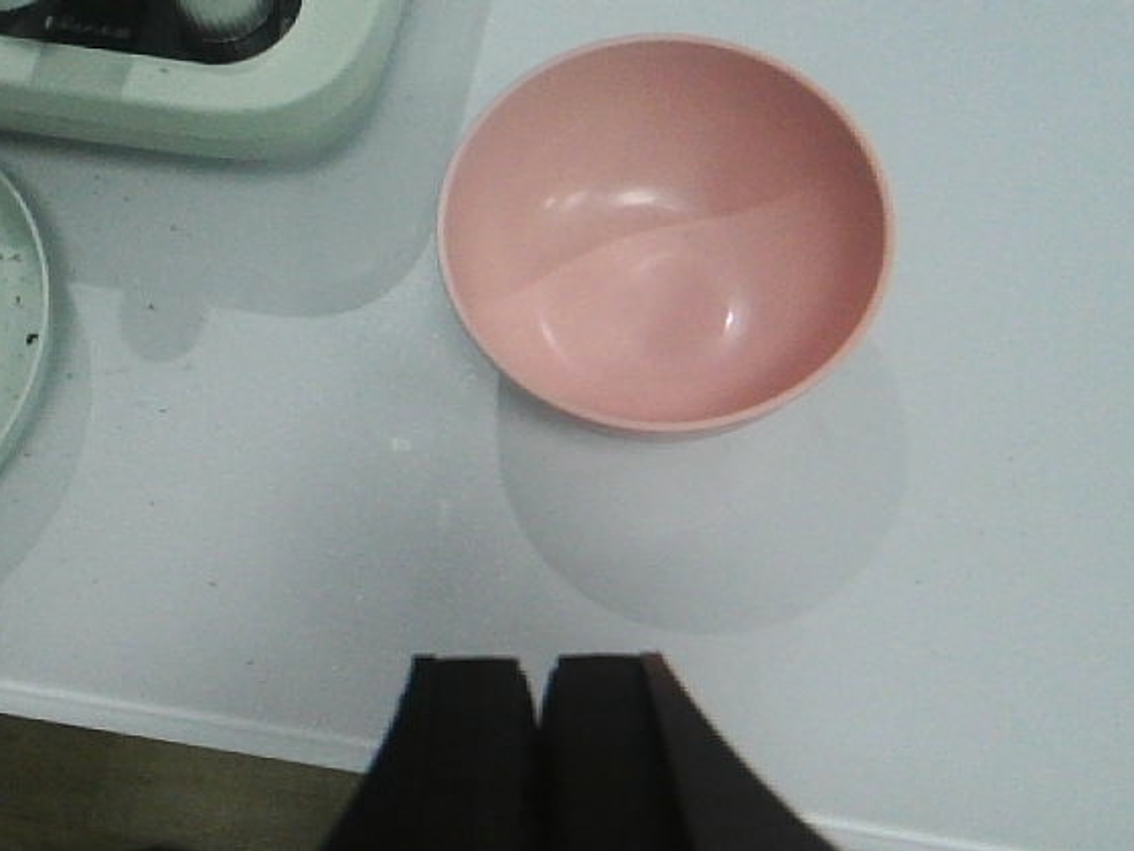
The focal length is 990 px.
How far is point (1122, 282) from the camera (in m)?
0.349
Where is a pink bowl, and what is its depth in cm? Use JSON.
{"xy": [663, 231], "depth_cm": 35.0}
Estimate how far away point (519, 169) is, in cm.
33.7
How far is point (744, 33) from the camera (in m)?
0.392
